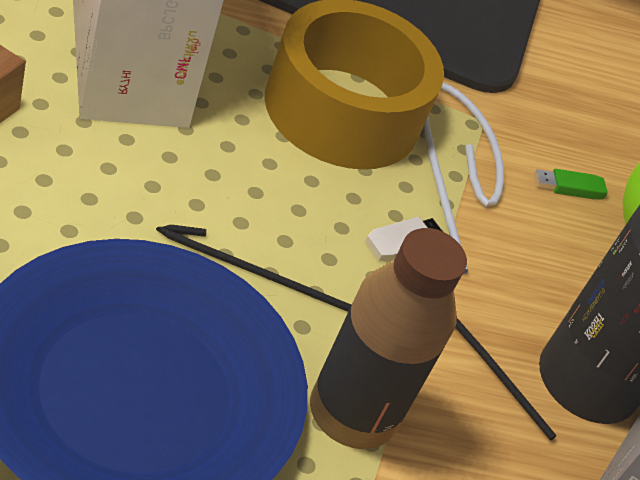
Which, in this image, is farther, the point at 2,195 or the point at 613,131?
the point at 613,131

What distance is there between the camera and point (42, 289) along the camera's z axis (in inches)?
24.63

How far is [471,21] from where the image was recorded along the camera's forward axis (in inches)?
34.77

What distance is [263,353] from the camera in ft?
2.091

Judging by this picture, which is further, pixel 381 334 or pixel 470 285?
pixel 470 285

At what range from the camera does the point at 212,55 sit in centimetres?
79.9

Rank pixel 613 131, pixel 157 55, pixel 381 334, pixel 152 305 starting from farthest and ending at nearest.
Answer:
pixel 613 131, pixel 157 55, pixel 152 305, pixel 381 334

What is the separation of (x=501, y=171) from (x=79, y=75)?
26.4 cm

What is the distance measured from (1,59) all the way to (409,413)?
0.291 m

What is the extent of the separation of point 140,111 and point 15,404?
0.214m

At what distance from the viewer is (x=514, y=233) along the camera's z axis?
2.519ft

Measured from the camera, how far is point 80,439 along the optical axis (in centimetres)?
58.9

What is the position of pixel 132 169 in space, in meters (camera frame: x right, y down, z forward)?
(-0.106, -0.040, 0.716)

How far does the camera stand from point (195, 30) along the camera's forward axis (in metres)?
0.693

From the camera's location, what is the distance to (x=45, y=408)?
0.595m

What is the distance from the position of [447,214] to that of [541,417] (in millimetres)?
143

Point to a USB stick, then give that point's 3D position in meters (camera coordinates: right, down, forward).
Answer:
[572, 183], at (0.159, -0.036, 0.801)

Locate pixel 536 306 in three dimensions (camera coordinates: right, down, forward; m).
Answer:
(0.125, 0.038, 0.732)
